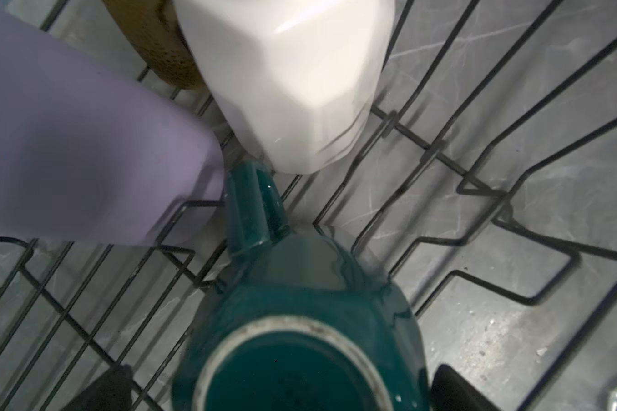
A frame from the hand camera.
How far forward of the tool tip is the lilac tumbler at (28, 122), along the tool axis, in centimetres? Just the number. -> 2.3
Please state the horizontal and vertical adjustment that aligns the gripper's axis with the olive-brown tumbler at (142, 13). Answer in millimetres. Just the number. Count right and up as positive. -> -63, 100
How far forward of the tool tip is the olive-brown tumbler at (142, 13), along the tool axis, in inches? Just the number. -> 4.1
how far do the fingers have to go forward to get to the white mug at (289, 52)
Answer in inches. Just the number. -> 1.2
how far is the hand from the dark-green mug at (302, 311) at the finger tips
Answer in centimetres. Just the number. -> 3.9
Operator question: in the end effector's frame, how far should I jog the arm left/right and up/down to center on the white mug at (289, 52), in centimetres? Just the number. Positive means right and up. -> 0.3, 8.6
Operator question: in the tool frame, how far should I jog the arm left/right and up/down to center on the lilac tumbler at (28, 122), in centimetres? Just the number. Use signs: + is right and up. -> -6.7, 7.1
